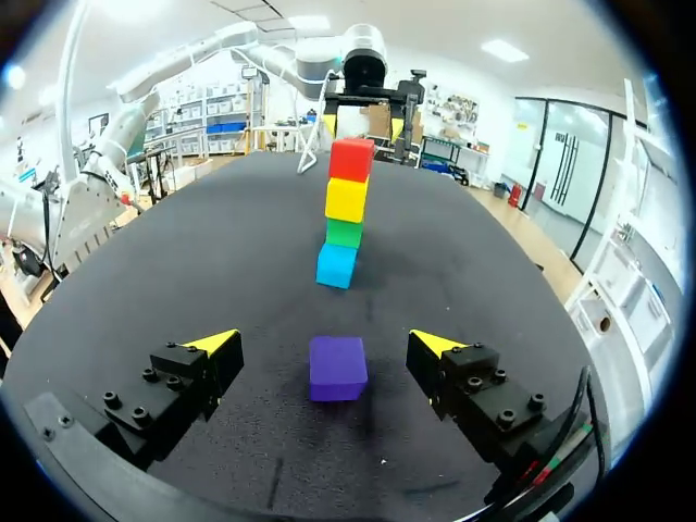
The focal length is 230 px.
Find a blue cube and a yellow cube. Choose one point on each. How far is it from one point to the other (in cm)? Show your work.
Blue cube: pixel (337, 260), depth ≈ 19.3 cm
Yellow cube: pixel (346, 196), depth ≈ 17.4 cm
Gap in the image plane ≈ 5.1 cm
Depth gap = 19.3 − 17.4 = 1.9 cm
Distance = √(gap in the image plane² + depth gap²) = √(5.1² + 1.9²) = 5.4 cm
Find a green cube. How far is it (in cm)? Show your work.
Location: (342, 233)
Edge pixels: (328, 231), (360, 236)
Size in pixels = √((360 − 328)² + (236 − 231)²) = 32 px
Physical size ≈ 2.8 cm
Distance from the camera = focal length × physical size / size in pixels = 230 × 2.8 / 32 = 20.1 cm
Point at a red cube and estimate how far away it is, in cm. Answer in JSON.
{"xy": [351, 154], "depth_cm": 16.8}
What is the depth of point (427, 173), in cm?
64.0
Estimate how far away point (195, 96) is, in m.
3.517
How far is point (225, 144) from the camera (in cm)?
410.6
